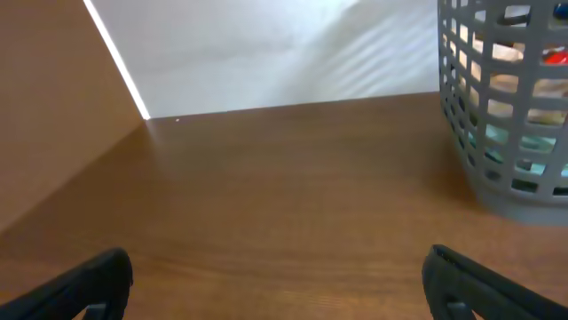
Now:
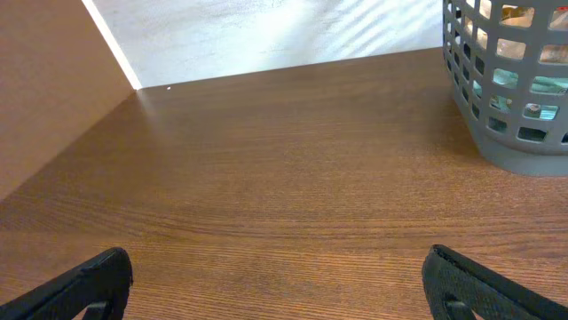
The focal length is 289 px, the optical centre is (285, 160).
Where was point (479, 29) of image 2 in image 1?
[472, 88]
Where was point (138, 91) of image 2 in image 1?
[148, 121]
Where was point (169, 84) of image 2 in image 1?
[177, 115]
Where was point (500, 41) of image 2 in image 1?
[490, 101]
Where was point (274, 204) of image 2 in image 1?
[276, 243]
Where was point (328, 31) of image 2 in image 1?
[332, 73]
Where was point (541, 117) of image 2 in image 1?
[532, 171]
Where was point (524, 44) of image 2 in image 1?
[511, 106]
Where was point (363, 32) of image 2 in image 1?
[364, 75]
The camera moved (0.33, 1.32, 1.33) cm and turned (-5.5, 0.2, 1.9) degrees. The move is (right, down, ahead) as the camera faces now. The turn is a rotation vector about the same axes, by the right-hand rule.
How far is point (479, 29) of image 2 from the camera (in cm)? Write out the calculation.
In image 1: (472, 88)
Lens distortion: small
With the camera's turn undone = (472, 88) rotated by (5.5, -0.2, -1.9) degrees = (473, 52)
Parallax in y = 52 − 29 = 23 px
Pixels from centre = 52 − 160 = -108 px
Depth = (focal length × move down − pixels from centre × move ahead) ÷ parallax = (289 × 1.32 − (-108) × 1.33) ÷ 23 = (381.48 − (-143.64)) ÷ 23 = 525.12 ÷ 23 = 22.8 cm
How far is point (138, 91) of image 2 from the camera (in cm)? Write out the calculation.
In image 1: (148, 121)
Lens distortion: small
With the camera's turn undone = (148, 121) rotated by (5.5, -0.2, -1.9) degrees = (143, 97)
Parallax in y = 97 − 91 = 6 px, too small to triangulate
Estimated depth ≈ 70.1 cm
